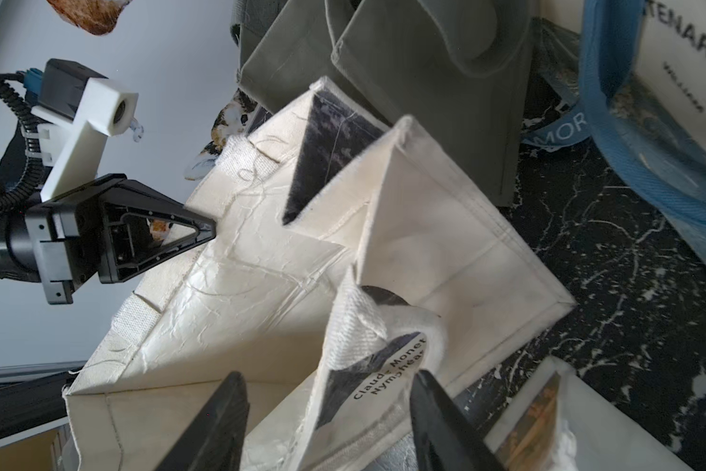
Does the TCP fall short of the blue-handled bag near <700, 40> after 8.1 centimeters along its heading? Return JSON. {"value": true}
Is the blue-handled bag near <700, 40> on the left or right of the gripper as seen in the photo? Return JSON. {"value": "right"}
